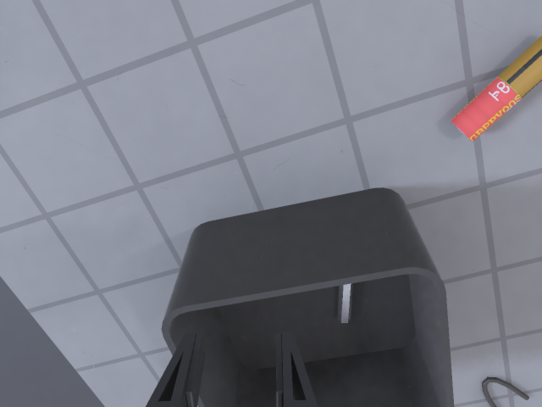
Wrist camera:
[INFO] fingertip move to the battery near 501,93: Right by 109mm, up by 40mm, forward by 105mm.
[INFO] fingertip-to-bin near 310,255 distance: 79mm.
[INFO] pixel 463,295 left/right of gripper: Right.
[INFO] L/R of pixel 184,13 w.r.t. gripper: Left.
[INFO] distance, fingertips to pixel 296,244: 88mm.
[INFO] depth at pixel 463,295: 267mm.
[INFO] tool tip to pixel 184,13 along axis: 122mm.
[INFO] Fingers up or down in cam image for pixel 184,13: Up.
